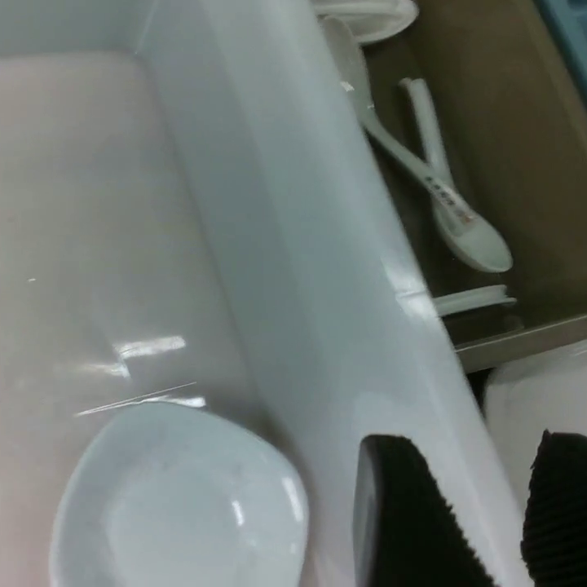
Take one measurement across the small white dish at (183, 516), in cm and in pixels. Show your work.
Actual size: about 12.3 cm
Opposite edges: (63, 495), (305, 495)
Size in the image = 305 - 63 = 242 px
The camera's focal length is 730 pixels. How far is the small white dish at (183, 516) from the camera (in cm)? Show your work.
Distance = focal length * actual size / size in the image = 730 * 12.3 / 242 = 37.1 cm
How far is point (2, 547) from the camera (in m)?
0.370
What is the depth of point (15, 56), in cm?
44.6
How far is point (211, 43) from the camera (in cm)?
38.0
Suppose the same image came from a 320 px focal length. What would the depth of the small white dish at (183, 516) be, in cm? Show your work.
Distance = focal length * actual size / size in the image = 320 * 12.3 / 242 = 16.3 cm
